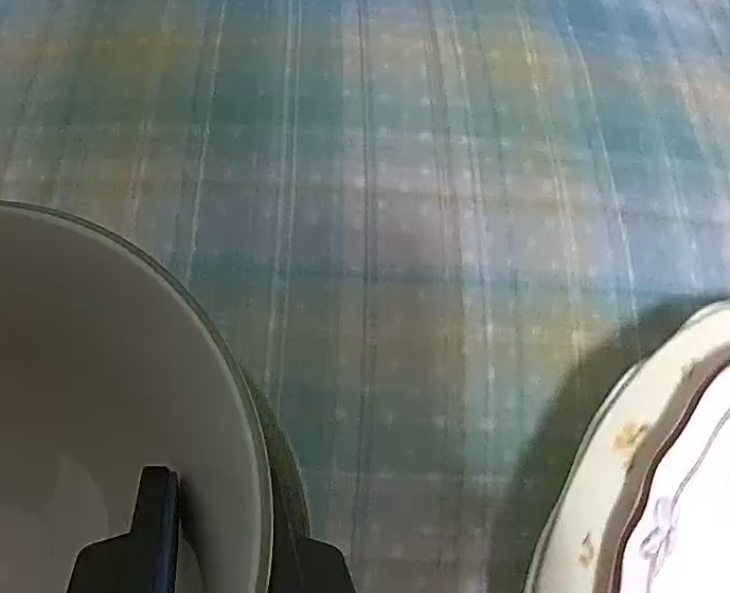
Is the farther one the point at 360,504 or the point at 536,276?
the point at 536,276

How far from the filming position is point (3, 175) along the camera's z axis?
22.7 centimetres

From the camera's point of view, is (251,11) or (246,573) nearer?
(246,573)

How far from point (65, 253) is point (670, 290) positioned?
0.700 ft

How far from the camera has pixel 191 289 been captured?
21.7 cm

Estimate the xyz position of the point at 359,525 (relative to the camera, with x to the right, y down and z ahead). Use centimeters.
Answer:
(0.0, 7.0, 19.2)

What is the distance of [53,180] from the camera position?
0.228m

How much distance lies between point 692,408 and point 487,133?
0.135 metres

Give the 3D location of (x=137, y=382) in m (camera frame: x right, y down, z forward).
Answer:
(-0.042, 0.016, 0.115)

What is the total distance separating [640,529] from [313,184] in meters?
0.159

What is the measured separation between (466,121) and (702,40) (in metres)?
0.162

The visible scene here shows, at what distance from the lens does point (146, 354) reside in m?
0.111

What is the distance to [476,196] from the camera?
240 mm

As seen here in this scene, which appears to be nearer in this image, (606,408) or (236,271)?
(606,408)

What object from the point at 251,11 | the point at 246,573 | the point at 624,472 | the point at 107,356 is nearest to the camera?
the point at 246,573

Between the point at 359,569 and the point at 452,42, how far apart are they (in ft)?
0.700

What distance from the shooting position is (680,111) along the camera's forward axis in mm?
271

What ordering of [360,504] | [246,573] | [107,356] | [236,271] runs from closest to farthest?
1. [246,573]
2. [107,356]
3. [360,504]
4. [236,271]

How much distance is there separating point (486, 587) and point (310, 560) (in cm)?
12.1

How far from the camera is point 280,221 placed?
0.229 m

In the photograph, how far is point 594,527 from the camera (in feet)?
0.516

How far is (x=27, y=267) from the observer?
11.2 centimetres

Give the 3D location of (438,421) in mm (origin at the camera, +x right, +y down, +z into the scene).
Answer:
(24, 40, 207)
